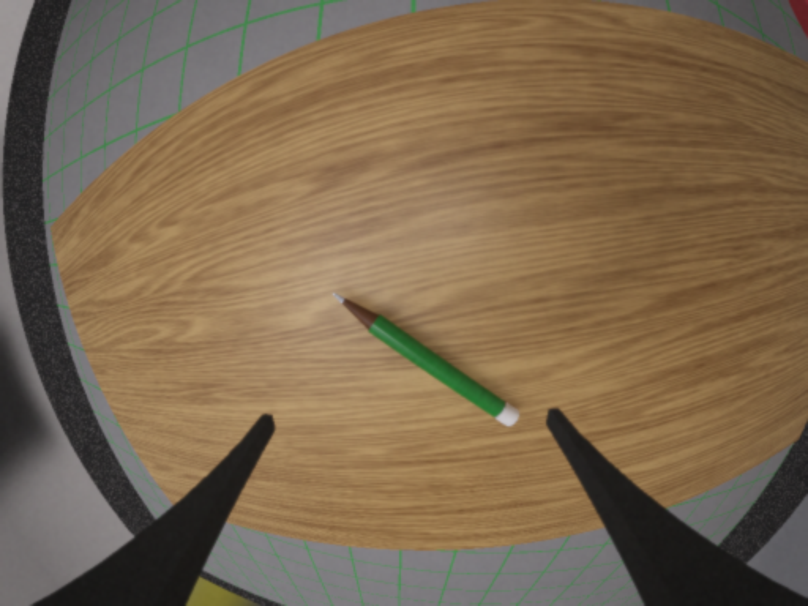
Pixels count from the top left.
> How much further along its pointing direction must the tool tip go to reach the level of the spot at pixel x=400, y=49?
~4.4 cm
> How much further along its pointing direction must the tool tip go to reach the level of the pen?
~4.1 cm
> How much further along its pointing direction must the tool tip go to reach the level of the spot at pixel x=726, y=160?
~2.3 cm
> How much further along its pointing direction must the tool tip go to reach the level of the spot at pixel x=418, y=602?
~6.8 cm
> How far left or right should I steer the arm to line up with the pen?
1.0 cm to the right
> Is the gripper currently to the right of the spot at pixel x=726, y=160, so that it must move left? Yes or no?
no
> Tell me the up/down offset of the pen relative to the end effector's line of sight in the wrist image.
0.2 cm up
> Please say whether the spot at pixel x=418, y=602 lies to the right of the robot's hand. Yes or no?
yes
